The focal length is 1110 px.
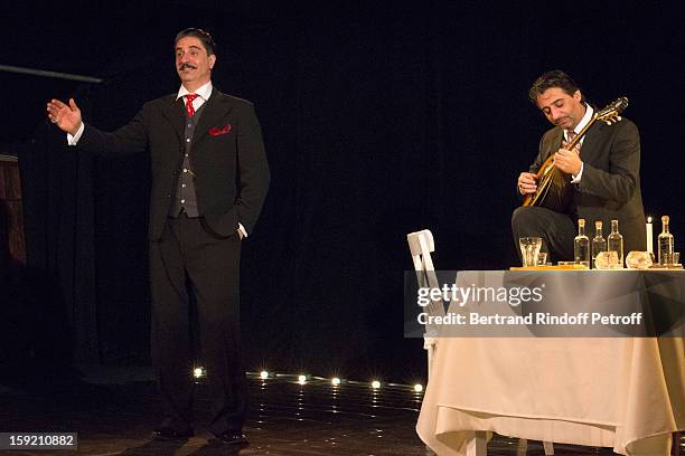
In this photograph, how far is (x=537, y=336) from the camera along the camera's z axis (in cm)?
349

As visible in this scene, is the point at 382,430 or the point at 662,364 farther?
the point at 382,430

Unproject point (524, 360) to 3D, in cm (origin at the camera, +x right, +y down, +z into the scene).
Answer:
(57, 42, 350)

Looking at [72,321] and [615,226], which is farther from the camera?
[72,321]

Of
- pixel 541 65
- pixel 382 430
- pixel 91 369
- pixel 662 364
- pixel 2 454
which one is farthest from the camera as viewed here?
pixel 91 369

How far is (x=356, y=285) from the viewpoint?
688 centimetres

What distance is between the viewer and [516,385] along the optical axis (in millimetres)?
3512

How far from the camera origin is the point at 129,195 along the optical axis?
799 cm

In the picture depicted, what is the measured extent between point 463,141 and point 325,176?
110 centimetres

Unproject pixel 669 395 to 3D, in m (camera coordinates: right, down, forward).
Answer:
(0.98, 0.50, 3.34)

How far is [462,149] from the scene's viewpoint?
6.32 metres

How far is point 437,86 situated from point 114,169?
2717 mm

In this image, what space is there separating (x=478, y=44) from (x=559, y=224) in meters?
2.67

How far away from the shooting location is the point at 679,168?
17.0 feet

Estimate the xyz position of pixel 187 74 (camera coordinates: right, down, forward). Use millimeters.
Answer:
(-612, -608, 4391)

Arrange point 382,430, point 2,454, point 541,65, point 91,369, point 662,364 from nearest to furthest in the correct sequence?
1. point 662,364
2. point 2,454
3. point 382,430
4. point 541,65
5. point 91,369

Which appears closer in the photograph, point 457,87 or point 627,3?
point 627,3

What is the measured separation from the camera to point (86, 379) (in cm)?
716

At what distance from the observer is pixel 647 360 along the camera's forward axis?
3.23 m

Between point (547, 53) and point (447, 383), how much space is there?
2815 millimetres

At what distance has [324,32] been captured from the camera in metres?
7.08

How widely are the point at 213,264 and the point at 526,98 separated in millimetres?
2420

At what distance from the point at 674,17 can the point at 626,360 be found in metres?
2.48
